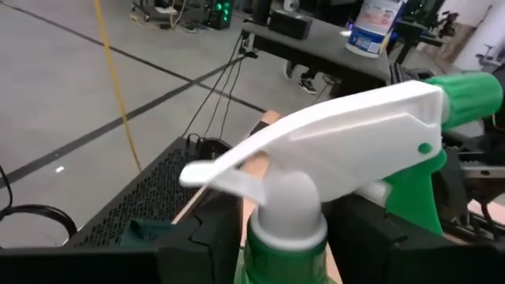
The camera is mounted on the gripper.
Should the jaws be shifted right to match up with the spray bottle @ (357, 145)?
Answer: yes
